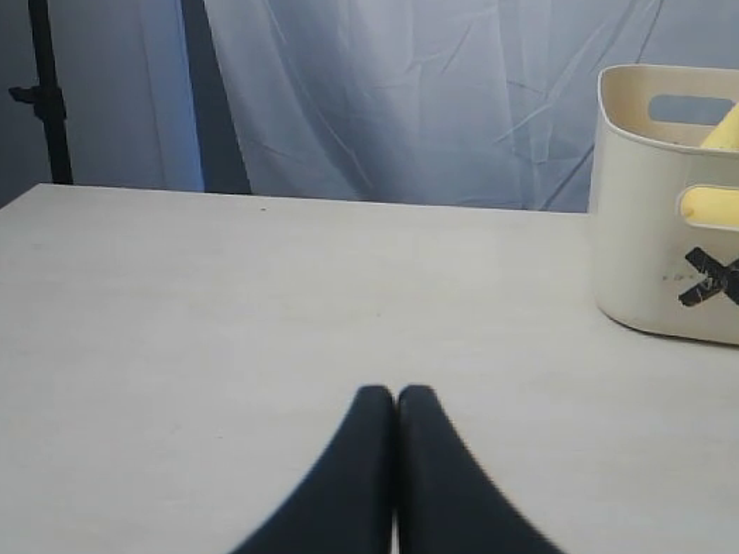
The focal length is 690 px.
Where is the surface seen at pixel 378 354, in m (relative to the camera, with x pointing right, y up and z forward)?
(0.006, -0.052, 0.471)

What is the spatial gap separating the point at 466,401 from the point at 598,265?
0.157 m

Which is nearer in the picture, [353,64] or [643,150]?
[643,150]

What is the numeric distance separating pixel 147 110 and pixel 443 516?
1.057 metres

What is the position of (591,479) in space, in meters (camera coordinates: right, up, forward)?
(0.119, -0.109, 0.376)

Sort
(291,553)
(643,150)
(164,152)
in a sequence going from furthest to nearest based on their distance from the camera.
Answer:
(164,152), (643,150), (291,553)

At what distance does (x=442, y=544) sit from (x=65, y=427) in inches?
15.30

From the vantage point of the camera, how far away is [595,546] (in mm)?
339

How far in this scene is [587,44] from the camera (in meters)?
0.737

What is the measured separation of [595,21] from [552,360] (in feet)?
1.418

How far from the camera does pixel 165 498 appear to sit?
365 mm

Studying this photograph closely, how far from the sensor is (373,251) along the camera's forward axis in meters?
0.602

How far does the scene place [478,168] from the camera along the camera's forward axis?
2.768ft

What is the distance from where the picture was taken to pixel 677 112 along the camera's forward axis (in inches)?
26.92

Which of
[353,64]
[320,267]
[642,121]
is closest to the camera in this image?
[320,267]

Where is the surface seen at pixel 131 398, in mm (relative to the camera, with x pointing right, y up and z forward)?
(-144, -73, 433)

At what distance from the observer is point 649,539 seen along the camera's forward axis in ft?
1.126

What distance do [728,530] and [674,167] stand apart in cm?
20.7

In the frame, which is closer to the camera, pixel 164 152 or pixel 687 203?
pixel 687 203

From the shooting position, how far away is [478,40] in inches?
30.00

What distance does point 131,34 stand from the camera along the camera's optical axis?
38.03 inches

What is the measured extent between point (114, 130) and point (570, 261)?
2.455ft

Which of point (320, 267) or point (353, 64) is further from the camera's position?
point (353, 64)
